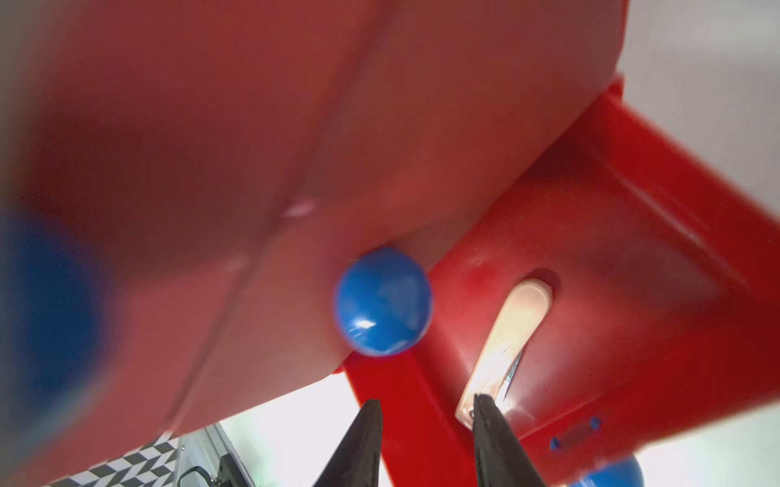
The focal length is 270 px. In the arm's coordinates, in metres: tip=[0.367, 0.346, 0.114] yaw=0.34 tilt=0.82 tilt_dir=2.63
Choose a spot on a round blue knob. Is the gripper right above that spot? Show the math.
Round blue knob: at (383, 293)
Where the gripper would land: (491, 356)
Error right in the image: about 0.005 m, ignoring height (the point only appears left of the landing spot because of the viewpoint)
Error up in the image: about 0.038 m
Image right, in the arm's axes = (cos(yaw), sin(yaw)) = (cos(0.34), sin(0.34)) = (0.943, 0.333)
Image up, in the arm's axes = (-sin(yaw), cos(yaw)) = (-0.333, 0.943)
Move = error right * image right + error up * image up = 0.005 * (0.943, 0.333) + 0.038 * (-0.333, 0.943) = (-0.008, 0.037) m
Target = tip + move = (0.367, 0.346) + (-0.008, 0.037) = (0.359, 0.383) m
Distance to move = sqrt((-0.008)^2 + 0.037^2) = 0.038 m
Lined up (within 0.02 m)? 0.038 >= 0.02, so no
